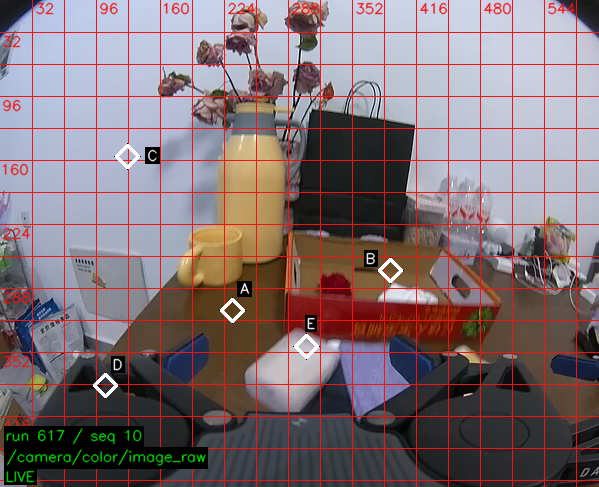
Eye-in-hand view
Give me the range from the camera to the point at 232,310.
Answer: 40.0cm
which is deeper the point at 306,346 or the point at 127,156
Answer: the point at 127,156
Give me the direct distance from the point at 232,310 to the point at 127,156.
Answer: 71.1cm
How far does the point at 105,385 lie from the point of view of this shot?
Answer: 6.3cm
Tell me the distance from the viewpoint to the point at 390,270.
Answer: 55.7cm
